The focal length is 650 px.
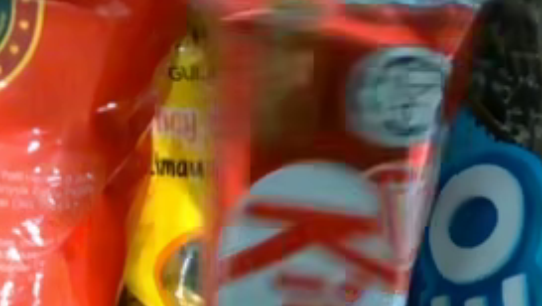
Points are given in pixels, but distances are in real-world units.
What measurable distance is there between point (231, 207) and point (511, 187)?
4.1 cm

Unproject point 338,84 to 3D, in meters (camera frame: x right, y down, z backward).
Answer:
(0.007, -0.007, -0.066)

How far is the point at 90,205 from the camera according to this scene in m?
0.107

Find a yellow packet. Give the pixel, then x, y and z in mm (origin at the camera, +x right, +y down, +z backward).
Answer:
[167,179], at (-19, 5, -119)

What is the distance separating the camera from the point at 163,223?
122mm

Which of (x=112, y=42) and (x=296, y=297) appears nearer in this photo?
(x=296, y=297)

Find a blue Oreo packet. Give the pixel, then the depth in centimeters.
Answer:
(541,239), 8.7 centimeters

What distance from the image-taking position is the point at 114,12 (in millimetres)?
97

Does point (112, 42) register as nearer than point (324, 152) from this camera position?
No

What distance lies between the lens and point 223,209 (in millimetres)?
70

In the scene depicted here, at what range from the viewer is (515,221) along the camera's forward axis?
87 mm

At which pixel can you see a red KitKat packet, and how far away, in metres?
(302, 259), 0.071 metres

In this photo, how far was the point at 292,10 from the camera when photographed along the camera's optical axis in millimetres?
64

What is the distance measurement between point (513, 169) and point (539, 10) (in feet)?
0.070

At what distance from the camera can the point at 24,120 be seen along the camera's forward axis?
0.097 metres

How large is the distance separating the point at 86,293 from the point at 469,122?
0.070 meters

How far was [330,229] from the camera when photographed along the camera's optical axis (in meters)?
0.070

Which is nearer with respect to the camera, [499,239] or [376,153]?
[376,153]

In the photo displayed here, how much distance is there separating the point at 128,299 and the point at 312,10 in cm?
8.0

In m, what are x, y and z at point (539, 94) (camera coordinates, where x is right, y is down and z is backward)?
(0.036, -0.008, -0.085)
